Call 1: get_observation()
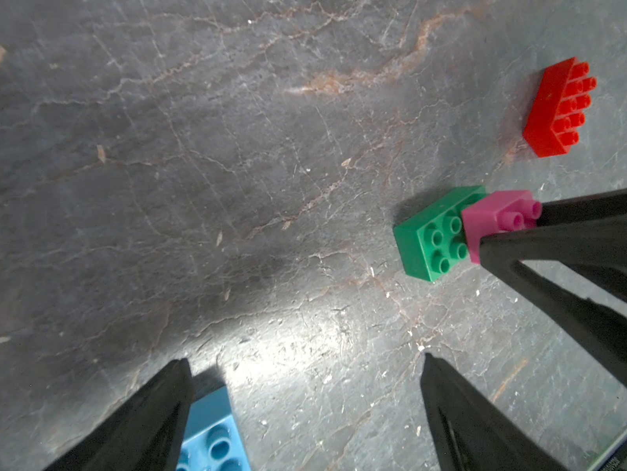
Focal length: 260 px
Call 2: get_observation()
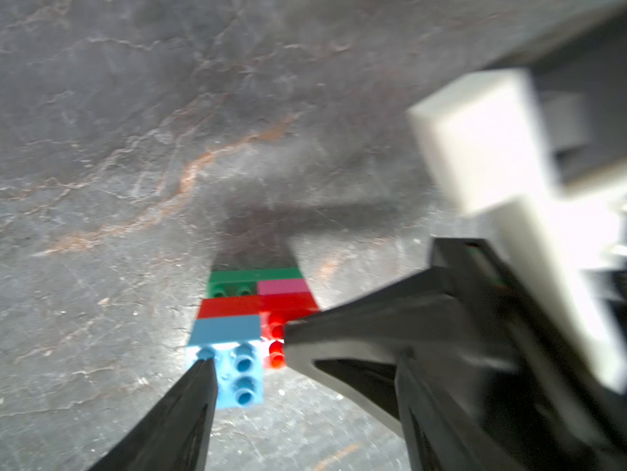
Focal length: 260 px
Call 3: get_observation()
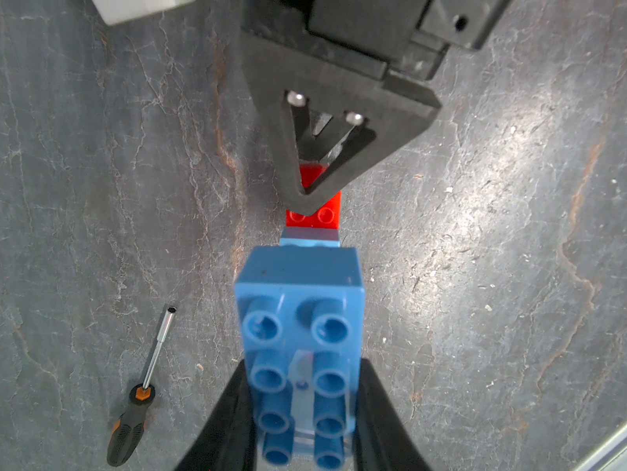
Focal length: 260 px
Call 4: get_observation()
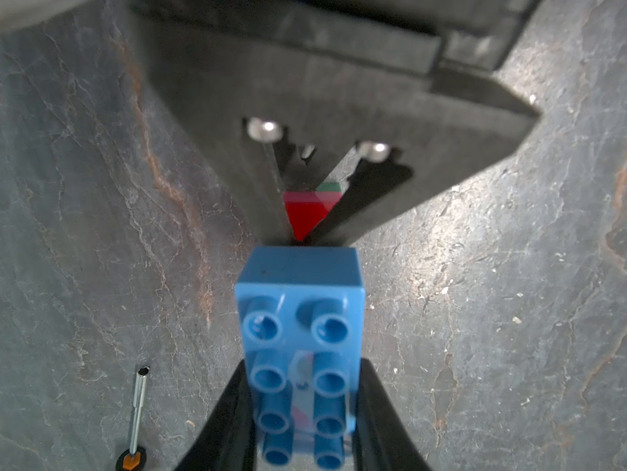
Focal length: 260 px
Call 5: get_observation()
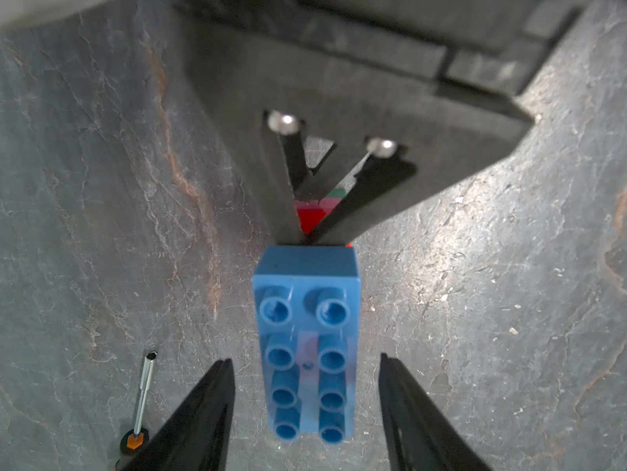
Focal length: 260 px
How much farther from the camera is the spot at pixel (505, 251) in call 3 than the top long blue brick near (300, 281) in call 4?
14.4 cm
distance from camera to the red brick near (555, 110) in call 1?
about 20.3 cm
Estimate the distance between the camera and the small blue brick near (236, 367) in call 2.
about 11.2 cm
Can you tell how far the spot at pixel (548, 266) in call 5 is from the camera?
about 17.1 cm
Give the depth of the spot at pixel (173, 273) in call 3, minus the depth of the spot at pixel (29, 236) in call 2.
9.2 cm
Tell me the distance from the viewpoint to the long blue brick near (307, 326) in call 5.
about 8.3 cm
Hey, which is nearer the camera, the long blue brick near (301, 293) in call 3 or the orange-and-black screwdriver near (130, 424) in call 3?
the long blue brick
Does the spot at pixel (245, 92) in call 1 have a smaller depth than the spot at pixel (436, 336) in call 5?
yes
